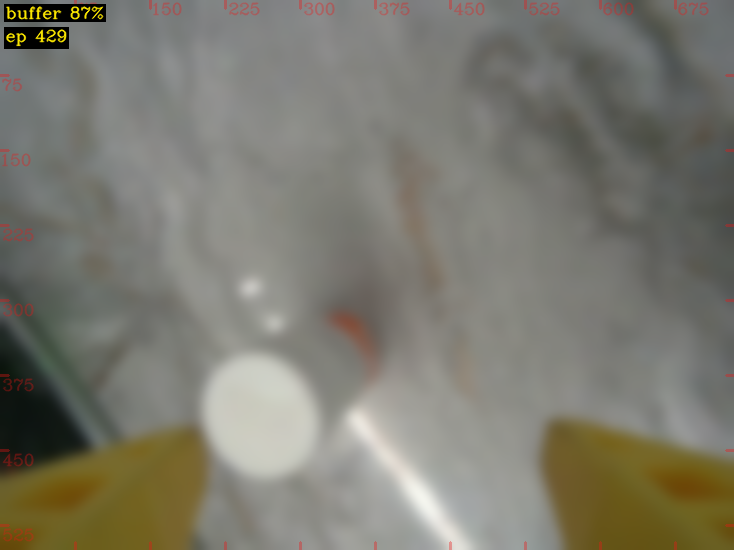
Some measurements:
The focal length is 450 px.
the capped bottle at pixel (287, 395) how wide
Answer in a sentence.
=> The capped bottle at pixel (287, 395) has a width of 3.8 cm.
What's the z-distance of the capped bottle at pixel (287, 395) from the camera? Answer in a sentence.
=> The camera sees the capped bottle at pixel (287, 395) at a depth of 13.4 cm.
